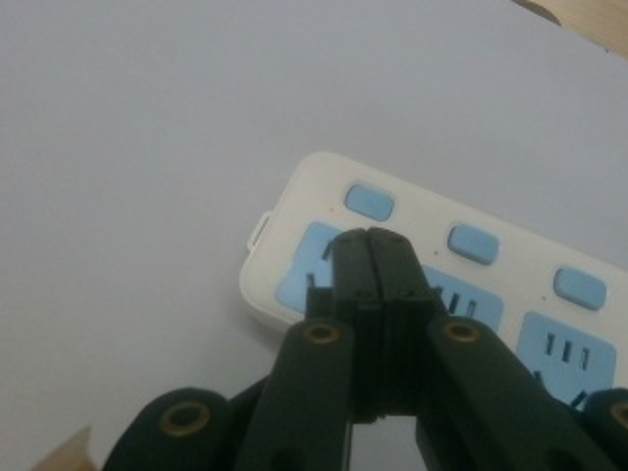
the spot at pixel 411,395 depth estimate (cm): 8.0
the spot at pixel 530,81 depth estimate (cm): 23.1
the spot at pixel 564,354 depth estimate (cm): 14.3
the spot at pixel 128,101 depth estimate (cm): 21.2
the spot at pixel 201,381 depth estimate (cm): 16.5
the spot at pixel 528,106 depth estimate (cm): 22.4
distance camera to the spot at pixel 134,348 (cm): 16.8
